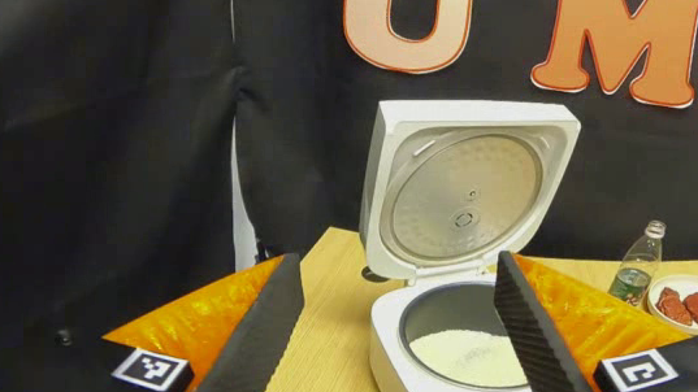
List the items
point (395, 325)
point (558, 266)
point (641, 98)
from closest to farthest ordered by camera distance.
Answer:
point (395, 325), point (641, 98), point (558, 266)

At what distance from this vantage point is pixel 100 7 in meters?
0.543

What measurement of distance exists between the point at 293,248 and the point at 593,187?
0.788 m

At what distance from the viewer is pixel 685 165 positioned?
0.662 meters

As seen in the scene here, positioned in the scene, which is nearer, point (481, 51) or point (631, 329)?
point (631, 329)

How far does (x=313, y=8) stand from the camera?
83.4cm

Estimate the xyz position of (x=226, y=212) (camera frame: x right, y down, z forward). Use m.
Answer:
(-0.310, 0.058, 1.036)

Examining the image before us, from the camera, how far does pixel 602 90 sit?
662 mm

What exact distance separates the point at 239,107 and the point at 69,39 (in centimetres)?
49.4

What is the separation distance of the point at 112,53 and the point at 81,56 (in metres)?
0.071

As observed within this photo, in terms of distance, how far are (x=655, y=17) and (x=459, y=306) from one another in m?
0.682

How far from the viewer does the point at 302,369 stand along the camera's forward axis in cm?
53.4

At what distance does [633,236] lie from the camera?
76.8 cm

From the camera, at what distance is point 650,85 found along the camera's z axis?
62.1 cm

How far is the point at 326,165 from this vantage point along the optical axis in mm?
1029

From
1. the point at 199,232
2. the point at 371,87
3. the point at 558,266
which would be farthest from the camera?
the point at 199,232

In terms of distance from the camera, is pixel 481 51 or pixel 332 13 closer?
pixel 481 51

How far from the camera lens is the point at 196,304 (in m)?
0.123

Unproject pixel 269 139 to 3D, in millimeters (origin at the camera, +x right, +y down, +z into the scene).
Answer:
(-197, -152, 1008)

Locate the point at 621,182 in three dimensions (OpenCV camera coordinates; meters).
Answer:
(0.555, 0.000, 0.728)

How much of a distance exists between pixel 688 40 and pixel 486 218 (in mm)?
607

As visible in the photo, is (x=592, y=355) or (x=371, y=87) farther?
(x=371, y=87)

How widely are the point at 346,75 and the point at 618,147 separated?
23.85 inches
